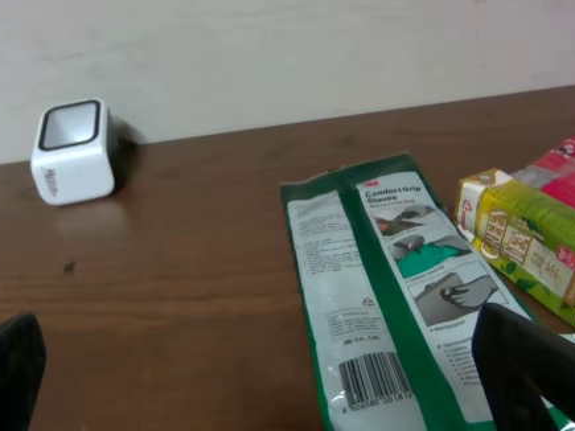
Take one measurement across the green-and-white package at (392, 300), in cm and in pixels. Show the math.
True span ~ 12.9 cm
Endpoints: (306, 317), (501, 281)
Span in pixels = sqrt((501 - 306)**2 + (317 - 281)**2) = 198 px
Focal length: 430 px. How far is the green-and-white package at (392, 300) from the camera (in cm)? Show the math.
Distance = focal length * true span / span in pixels = 430 * 12.9 / 198 = 28.0 cm
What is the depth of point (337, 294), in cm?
30.9
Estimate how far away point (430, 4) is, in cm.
53.6
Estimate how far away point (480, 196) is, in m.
0.32
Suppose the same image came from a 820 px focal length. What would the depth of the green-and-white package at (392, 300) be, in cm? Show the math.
Distance = focal length * true span / span in pixels = 820 * 12.9 / 198 = 53.4 cm
